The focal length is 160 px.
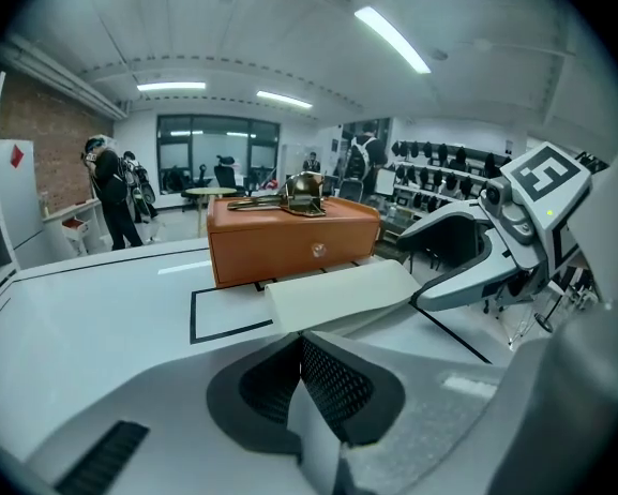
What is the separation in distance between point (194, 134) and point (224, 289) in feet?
17.16

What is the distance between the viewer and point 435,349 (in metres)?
0.12

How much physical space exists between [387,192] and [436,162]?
3.171ft

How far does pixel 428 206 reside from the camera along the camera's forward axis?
227.7cm

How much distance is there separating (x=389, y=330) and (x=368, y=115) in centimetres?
501.3

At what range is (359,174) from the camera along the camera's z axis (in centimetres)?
186.1

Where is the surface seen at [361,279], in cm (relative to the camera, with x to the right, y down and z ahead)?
(5.4, 3.3, 16.2)

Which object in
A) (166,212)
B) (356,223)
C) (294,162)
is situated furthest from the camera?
(294,162)

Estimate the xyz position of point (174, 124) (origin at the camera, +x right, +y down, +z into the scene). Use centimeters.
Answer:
(-344.4, -323.0, 281.2)

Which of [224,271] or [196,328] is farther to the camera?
[224,271]

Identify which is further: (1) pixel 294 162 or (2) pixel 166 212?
(1) pixel 294 162

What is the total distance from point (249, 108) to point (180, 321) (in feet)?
17.78

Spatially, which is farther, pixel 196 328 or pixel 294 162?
pixel 294 162

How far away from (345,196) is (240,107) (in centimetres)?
415.1

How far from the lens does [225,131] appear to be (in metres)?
3.60

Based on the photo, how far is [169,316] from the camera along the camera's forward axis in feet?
0.36

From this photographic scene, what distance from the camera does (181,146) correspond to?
3165mm

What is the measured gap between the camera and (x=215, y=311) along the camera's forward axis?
13.0cm

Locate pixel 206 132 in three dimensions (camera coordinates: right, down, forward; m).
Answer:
(-2.721, -3.134, 3.353)

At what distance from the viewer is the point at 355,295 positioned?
0.14 meters

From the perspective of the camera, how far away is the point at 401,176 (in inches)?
98.90

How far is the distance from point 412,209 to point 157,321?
10.087ft

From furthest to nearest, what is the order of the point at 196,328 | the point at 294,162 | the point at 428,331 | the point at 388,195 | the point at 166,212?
1. the point at 294,162
2. the point at 166,212
3. the point at 388,195
4. the point at 428,331
5. the point at 196,328
